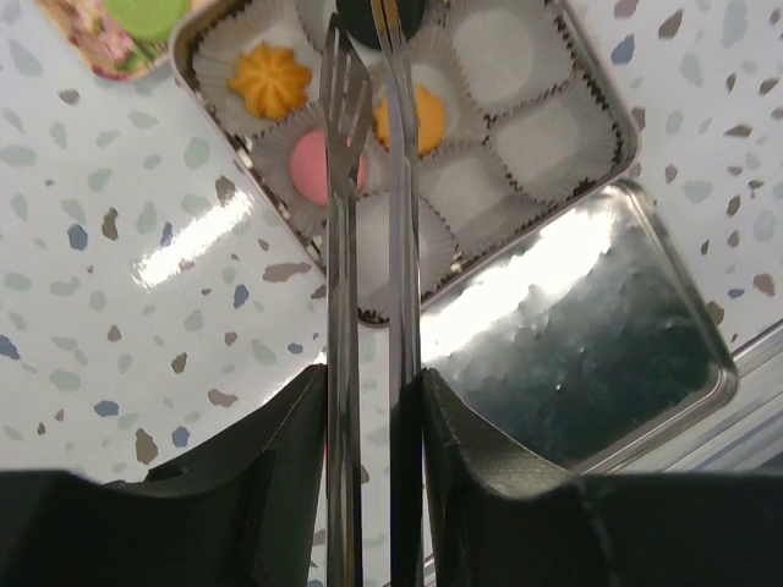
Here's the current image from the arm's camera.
Q1. Tap the green cookie at <137, 23> on its right side, camera view. Does the green cookie at <137, 23> end up closer or farther, relative to the flower-shaped orange cookie at <270, 80>?
A1. Farther.

Q2. A person stands in front of the camera, facing it. Which of their hands, right or left, is farther from the green cookie at <137, 23>?
A2. Left.

Q3. To bring the flower-shaped orange cookie at <270, 80> and the gripper together by moving only the flower-shaped orange cookie at <270, 80>, which way should it go in the camera view: right or left?
A3. Right.

